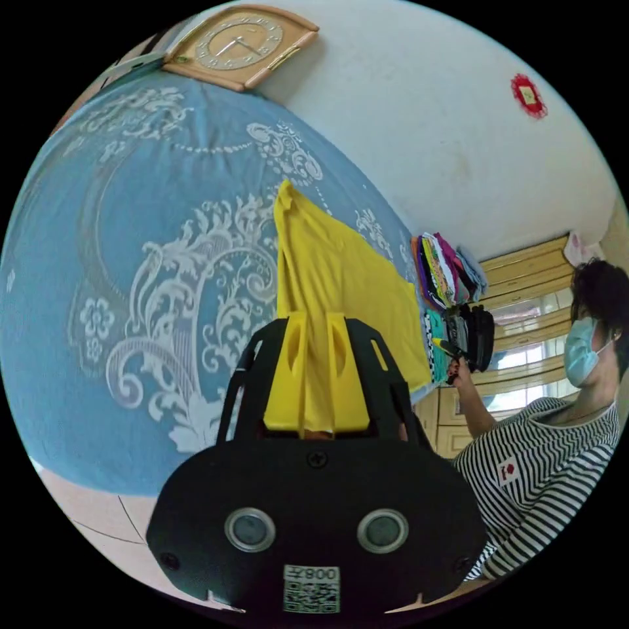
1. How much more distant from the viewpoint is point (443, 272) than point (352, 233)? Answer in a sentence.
That's about 49.2 cm.
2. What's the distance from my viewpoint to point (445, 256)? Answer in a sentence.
I'd estimate 108.4 cm.
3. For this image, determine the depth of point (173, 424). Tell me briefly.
17.3 cm or so.
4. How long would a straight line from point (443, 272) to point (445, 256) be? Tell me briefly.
Somewhere around 13.5 cm.
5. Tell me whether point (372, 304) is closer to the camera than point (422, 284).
Yes
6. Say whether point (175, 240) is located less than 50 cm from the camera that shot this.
Yes
